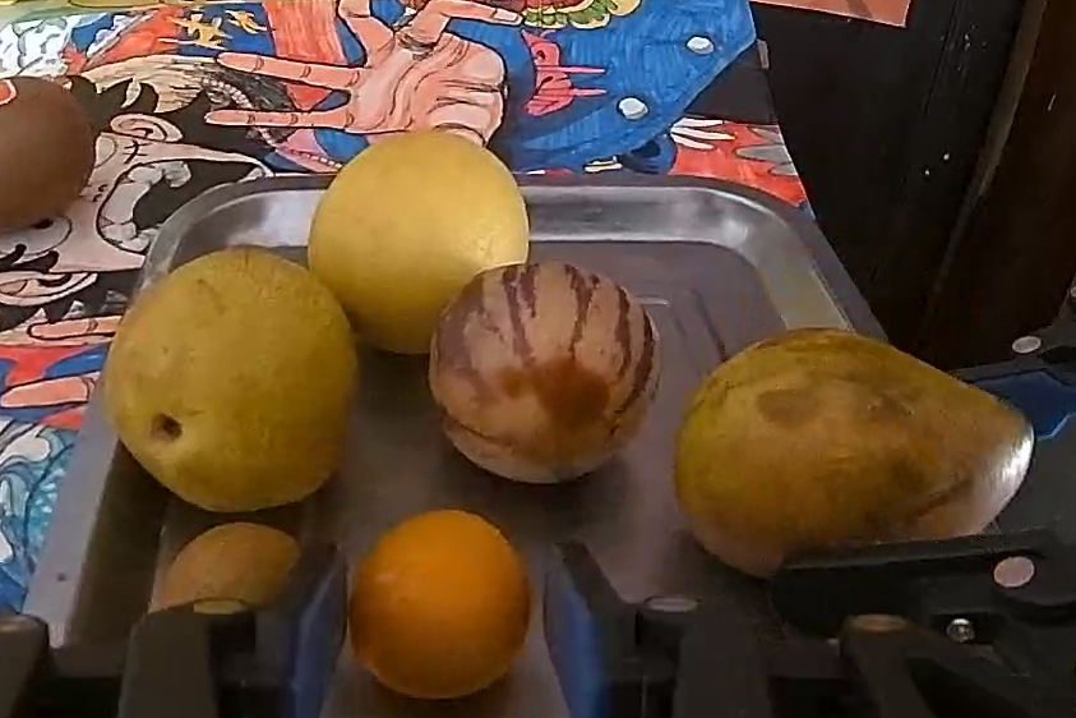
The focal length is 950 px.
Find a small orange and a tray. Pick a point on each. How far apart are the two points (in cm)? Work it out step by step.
Small orange: at (442, 594), depth ≈ 15.6 cm
Tray: at (726, 265), depth ≈ 29.4 cm
Gap across the image ≈ 11.2 cm
Depth gap = 29.4 - 15.6 = 13.8 cm
Distance = sqrt(gap across the image^2 + depth gap^2) = sqrt(11.2^2 + 13.8^2) = 17.8 cm
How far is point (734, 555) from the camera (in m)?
0.18
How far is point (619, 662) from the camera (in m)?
0.10
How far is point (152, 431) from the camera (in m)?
0.18
